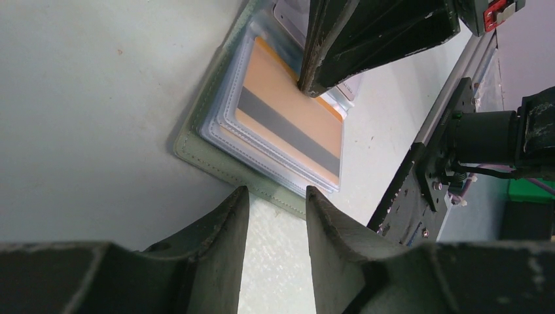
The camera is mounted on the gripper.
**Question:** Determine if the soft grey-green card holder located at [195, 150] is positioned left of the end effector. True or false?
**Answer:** true

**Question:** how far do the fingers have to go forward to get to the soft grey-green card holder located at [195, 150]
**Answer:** 0.6 cm

